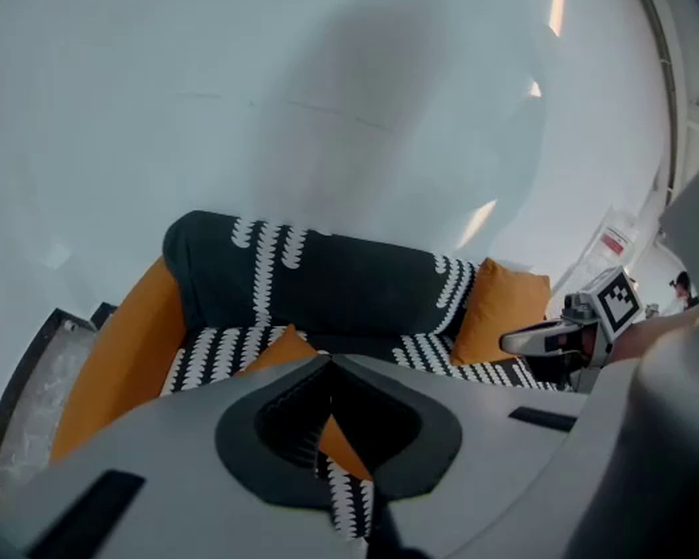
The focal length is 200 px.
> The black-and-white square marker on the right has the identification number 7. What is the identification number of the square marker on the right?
The identification number of the marker is 7.
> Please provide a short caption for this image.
Patterned sofa seen from a gripper camera
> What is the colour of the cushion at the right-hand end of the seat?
Orange
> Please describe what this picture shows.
The picture shows a sofa with a dark, white-patterned cover and cushions against a pale wall, viewed from behind a gripper, with another gripper-like device bearing a square marker at the right.
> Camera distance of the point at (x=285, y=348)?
44.4 cm
